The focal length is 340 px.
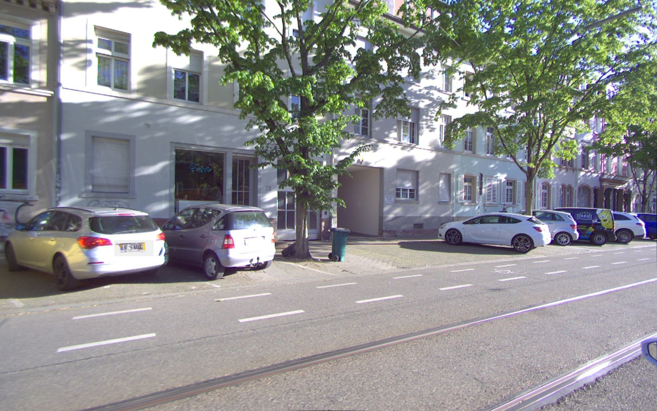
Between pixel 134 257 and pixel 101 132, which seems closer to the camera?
pixel 134 257

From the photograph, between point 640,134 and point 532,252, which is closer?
point 532,252

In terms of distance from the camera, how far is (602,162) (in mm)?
31066

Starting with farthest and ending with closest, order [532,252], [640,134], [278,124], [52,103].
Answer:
[640,134] → [532,252] → [52,103] → [278,124]

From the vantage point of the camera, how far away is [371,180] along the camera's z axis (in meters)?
18.0

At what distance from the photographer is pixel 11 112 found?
9958 mm

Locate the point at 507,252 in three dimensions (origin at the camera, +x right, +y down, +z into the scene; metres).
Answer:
(6.34, 1.55, 12.07)

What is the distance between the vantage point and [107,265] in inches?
240

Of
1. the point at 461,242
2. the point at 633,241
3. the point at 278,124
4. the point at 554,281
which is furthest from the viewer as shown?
the point at 633,241

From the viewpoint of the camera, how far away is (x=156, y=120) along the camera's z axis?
471 inches

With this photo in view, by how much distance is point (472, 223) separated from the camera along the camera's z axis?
47.1 feet

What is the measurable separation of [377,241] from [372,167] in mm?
5249

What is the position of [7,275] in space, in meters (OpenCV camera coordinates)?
(-6.56, 1.31, 6.83)

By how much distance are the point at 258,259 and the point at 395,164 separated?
11057mm

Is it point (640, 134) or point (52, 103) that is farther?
point (640, 134)

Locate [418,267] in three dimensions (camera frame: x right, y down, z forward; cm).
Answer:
(225, 147, 868)

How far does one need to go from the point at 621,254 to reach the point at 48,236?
16931 millimetres

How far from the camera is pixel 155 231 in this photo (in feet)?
23.3

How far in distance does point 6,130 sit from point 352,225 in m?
14.9

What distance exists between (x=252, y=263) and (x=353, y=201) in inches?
454

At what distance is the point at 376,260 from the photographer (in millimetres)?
9634

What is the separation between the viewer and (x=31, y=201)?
10.3 metres

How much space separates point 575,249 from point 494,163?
9518 mm
